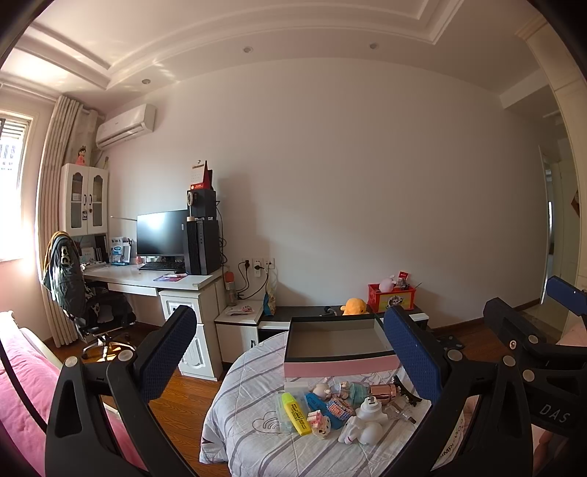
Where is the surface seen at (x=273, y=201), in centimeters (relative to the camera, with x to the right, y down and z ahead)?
(-11.3, -30.3, 172.0)

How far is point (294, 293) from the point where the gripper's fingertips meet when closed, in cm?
166.3

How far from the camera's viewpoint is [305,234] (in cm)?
171.5

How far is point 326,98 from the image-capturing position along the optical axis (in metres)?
1.632

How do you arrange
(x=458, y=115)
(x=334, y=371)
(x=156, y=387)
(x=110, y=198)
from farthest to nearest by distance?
(x=110, y=198)
(x=458, y=115)
(x=334, y=371)
(x=156, y=387)

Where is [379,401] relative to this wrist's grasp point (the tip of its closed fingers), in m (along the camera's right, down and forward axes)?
(0.166, 0.257, 0.181)

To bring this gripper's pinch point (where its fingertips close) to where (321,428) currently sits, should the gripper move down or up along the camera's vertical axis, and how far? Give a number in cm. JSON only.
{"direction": "down", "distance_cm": 27.6}

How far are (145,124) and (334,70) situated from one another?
6.080 feet

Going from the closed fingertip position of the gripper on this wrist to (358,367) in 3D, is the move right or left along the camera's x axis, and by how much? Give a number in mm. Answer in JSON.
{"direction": "right", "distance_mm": 166}

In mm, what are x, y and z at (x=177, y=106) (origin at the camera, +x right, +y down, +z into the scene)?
(-1090, -1325, 1738)

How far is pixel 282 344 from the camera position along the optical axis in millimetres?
630

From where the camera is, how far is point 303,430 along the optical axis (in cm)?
26.7

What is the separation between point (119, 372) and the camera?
0.170 ft

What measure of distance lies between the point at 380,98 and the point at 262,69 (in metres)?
1.111

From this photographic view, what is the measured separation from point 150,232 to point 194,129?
99.0 centimetres

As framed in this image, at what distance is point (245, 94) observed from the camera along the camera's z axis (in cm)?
168.0

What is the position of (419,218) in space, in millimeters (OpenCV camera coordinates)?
(1082, -189, 1635)

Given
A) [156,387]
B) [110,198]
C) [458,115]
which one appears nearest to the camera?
[156,387]

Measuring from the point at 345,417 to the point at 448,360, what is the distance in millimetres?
362

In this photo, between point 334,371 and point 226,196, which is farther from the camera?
point 226,196

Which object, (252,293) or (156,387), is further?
(252,293)

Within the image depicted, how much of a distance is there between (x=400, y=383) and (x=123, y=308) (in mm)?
1949

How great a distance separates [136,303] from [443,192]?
3.185 metres

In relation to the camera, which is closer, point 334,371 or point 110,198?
point 334,371

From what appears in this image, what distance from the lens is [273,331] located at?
4.590ft

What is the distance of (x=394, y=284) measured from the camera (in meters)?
1.558

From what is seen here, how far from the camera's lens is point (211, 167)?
5.726 ft
